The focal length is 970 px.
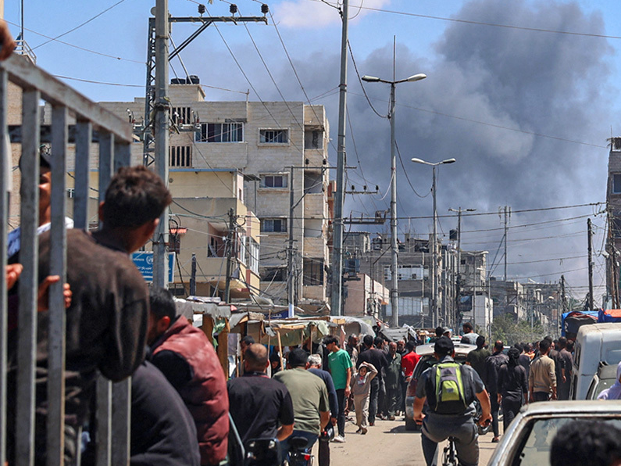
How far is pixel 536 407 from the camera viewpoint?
6.20m

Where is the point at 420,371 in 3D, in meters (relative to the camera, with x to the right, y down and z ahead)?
(1.51, 1.89, 13.36)

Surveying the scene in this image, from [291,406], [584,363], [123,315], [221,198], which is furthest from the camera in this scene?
[221,198]

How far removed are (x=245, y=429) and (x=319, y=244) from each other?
64.6m

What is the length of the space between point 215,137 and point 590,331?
58205mm

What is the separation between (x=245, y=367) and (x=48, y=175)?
5212 millimetres

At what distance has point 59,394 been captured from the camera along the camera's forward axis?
281 centimetres

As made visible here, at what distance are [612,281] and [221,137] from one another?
98.9 ft

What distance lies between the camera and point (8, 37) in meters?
2.45

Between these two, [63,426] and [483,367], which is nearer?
[63,426]

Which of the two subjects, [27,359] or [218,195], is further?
[218,195]

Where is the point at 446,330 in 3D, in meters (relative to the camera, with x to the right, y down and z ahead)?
(2.71, 1.95, 19.52)

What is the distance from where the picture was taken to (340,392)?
1775 cm

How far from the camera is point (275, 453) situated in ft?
18.4

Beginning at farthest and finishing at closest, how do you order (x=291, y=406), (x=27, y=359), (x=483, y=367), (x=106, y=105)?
(x=106, y=105) > (x=483, y=367) > (x=291, y=406) > (x=27, y=359)

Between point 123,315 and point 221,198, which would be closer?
point 123,315

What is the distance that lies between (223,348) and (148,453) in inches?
630

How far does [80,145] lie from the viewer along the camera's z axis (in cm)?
308

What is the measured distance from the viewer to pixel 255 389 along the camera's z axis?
26.5 feet

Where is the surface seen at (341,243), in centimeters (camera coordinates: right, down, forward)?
(99, 34, 3082)

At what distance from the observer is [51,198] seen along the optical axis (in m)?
2.81

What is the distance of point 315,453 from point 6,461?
1416cm

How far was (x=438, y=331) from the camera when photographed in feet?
62.7
